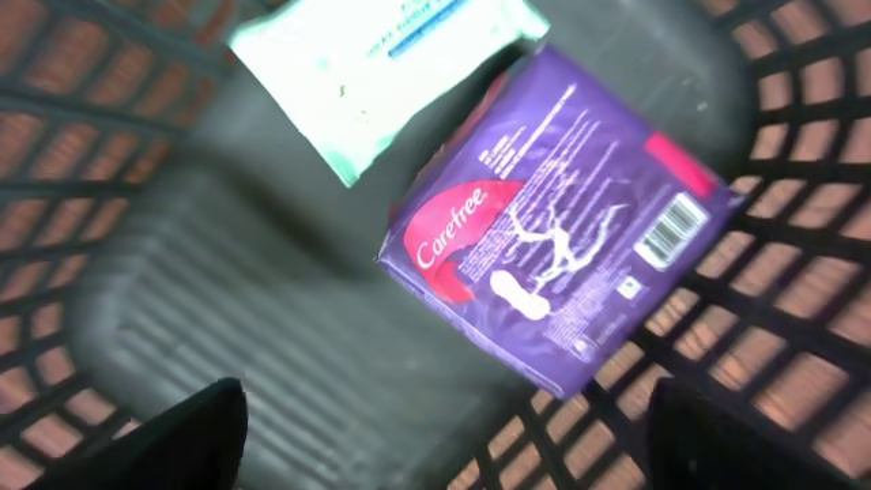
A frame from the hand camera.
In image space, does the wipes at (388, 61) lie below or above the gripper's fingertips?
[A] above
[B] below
[A]
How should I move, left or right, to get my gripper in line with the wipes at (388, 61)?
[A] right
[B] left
[B]
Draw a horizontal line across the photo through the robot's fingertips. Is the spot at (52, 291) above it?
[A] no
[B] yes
[B]
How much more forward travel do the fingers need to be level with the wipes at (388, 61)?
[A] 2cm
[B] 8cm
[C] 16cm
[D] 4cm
[C]
